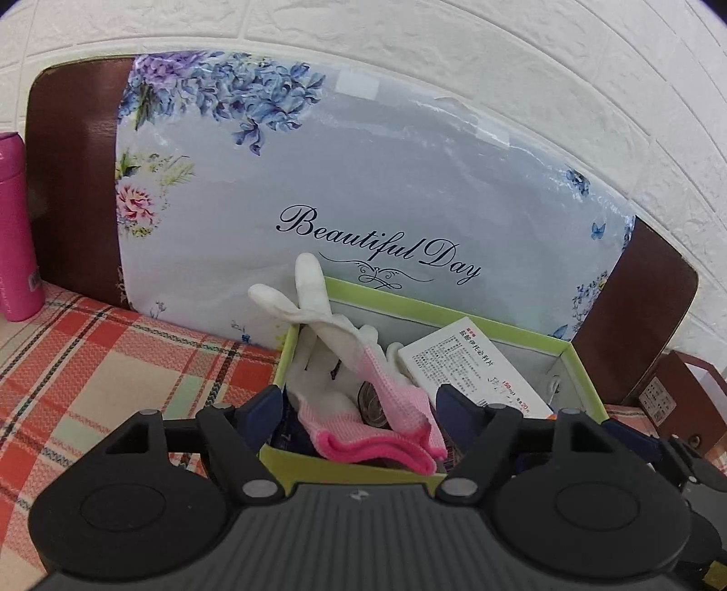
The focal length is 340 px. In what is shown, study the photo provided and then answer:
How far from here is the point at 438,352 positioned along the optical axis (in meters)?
0.247

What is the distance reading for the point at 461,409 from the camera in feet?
0.389

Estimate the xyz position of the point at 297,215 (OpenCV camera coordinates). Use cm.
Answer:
(-4.8, -7.1, 25.2)

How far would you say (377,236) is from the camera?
26.3 cm

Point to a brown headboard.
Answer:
[73,159]

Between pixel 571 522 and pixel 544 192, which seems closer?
pixel 571 522

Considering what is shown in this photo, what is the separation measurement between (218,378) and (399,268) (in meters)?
0.181

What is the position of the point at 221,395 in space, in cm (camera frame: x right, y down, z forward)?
(-11.3, 7.2, 25.6)

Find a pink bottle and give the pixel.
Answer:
(16, 227)

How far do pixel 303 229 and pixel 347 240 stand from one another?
0.036 meters

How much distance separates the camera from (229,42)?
7.51 inches

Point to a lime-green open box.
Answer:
[455, 313]

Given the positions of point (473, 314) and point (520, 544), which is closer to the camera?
point (520, 544)

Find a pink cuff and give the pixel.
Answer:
(364, 363)

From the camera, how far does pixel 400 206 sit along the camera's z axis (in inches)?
9.81

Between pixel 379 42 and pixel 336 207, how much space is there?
13.9 cm

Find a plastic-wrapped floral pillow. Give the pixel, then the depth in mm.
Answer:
(364, 182), 239 mm

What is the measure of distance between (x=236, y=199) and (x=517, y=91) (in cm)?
24.7

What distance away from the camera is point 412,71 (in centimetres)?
21.1

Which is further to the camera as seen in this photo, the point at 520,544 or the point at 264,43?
the point at 264,43

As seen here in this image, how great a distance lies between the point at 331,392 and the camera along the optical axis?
230 mm

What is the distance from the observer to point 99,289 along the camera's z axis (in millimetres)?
288
